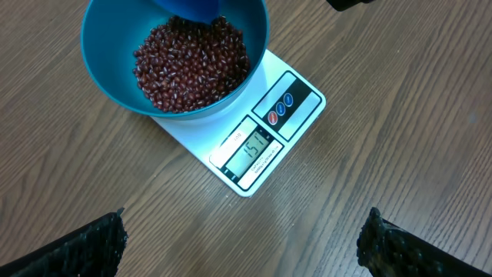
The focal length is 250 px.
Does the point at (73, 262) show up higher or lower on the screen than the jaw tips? Lower
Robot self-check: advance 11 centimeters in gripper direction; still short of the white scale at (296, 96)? Yes
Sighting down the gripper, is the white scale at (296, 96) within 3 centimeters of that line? No
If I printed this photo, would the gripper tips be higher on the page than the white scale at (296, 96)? No
